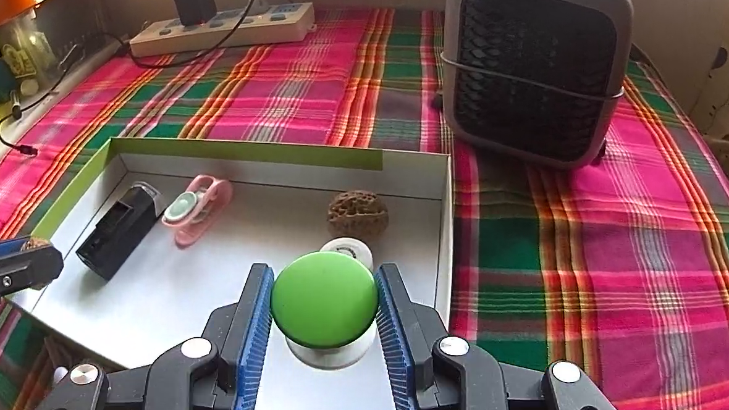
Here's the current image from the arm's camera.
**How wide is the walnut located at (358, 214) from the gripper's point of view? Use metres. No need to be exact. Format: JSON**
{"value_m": 0.03}

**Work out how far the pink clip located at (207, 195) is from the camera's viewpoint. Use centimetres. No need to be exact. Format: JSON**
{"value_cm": 22}

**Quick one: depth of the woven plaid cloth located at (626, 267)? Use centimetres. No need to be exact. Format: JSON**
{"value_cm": 16}

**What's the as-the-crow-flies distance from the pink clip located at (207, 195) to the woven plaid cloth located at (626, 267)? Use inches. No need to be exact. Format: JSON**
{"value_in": 10}

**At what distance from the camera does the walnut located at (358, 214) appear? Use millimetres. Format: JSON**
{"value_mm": 186}

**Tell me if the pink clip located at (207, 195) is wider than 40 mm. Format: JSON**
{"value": false}

